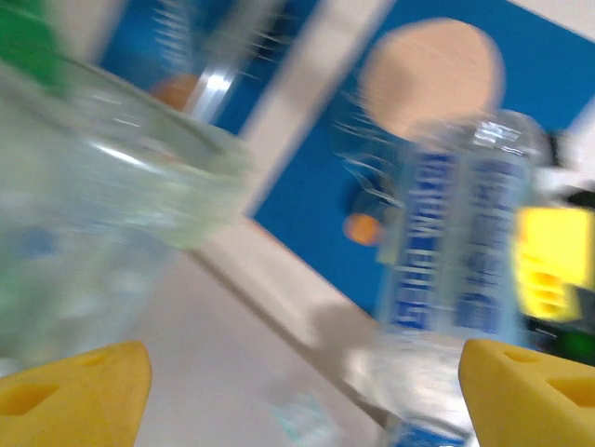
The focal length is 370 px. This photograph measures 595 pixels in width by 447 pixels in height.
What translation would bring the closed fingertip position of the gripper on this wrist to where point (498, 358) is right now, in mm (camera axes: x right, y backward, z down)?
(41, 16, -6)

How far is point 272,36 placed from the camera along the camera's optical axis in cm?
78.5

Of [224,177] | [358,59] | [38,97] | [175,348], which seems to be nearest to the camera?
[38,97]

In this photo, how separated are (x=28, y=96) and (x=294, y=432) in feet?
1.655

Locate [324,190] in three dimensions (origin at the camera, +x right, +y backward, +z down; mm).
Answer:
(56, -761, -67)

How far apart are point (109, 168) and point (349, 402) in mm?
591

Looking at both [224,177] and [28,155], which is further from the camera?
[224,177]

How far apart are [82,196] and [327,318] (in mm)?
589

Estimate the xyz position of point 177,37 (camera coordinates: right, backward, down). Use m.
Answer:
(-0.228, -0.685, -0.349)

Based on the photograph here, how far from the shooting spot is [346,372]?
29.92 inches

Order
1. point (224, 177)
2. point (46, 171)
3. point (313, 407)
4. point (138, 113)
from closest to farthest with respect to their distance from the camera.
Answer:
point (46, 171) < point (224, 177) < point (138, 113) < point (313, 407)

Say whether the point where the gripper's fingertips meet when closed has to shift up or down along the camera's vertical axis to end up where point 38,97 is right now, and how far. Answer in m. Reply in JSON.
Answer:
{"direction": "up", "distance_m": 0.117}

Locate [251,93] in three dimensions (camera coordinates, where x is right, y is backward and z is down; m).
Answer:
(-0.103, -0.810, -0.287)

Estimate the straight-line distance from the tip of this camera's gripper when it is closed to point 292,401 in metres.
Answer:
0.541

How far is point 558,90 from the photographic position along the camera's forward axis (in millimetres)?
592

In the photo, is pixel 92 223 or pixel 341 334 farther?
pixel 341 334

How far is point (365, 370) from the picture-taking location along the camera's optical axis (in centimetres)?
74.6

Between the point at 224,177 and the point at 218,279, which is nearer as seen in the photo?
the point at 224,177

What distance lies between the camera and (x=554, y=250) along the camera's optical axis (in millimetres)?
150

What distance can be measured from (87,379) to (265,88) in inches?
31.34

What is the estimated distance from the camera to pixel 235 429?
18.34 inches

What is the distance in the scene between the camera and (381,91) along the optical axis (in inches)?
27.53

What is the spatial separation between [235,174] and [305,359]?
0.468 metres

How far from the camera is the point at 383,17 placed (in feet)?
2.286

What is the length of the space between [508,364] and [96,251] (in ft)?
1.049

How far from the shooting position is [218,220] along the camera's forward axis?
0.362 m

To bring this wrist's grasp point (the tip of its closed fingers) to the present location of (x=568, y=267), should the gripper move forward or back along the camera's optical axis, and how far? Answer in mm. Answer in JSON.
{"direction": "forward", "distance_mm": 56}
